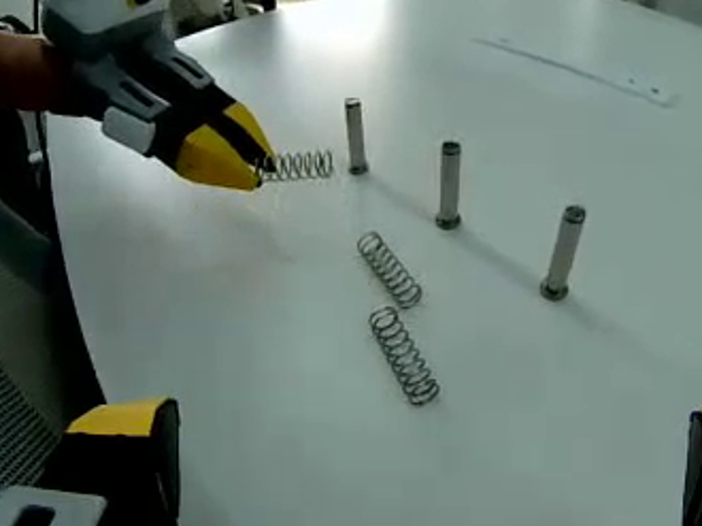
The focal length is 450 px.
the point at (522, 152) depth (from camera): 35 cm
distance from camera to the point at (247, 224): 31 cm
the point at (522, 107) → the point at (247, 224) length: 29 cm
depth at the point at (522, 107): 40 cm
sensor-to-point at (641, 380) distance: 19 cm
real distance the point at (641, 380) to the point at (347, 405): 15 cm
